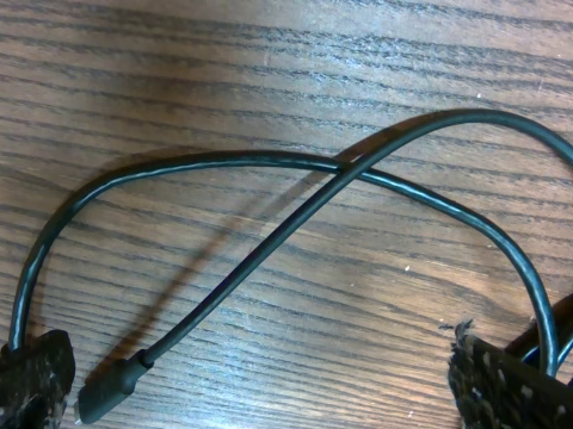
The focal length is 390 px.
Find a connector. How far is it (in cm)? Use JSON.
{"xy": [109, 389], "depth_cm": 12.9}
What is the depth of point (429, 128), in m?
0.115
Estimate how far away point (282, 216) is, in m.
0.122
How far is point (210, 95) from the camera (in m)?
0.109
